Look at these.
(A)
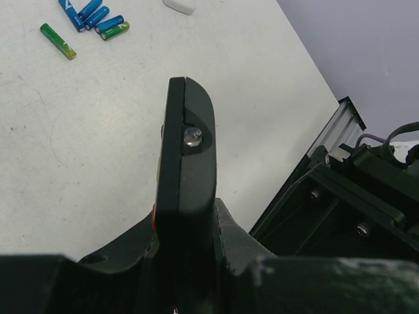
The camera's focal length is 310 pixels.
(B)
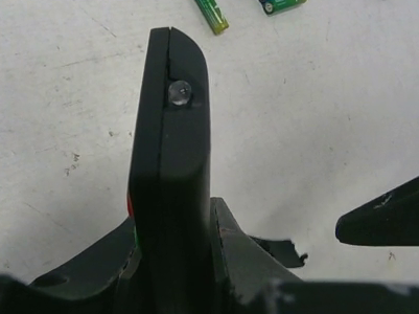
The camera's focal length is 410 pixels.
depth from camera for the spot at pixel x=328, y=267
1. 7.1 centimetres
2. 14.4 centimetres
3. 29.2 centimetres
3.
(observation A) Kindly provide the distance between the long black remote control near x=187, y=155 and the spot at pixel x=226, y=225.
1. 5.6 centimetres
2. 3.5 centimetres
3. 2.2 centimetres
2.
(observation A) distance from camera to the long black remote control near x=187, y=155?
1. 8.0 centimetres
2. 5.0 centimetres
1.
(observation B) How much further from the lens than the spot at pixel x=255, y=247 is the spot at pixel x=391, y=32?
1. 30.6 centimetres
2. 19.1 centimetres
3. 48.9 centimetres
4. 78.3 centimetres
1.
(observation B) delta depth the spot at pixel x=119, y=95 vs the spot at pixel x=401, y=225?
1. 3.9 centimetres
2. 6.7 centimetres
2.
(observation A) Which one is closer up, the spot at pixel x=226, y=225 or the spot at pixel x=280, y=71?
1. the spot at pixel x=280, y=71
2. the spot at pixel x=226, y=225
2.
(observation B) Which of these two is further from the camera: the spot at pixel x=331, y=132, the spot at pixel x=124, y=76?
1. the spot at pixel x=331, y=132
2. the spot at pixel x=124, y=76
1.
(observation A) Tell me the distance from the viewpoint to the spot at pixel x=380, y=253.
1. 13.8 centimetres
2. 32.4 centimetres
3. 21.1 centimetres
1.
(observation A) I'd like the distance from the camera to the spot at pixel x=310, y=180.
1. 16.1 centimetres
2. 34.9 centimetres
1.
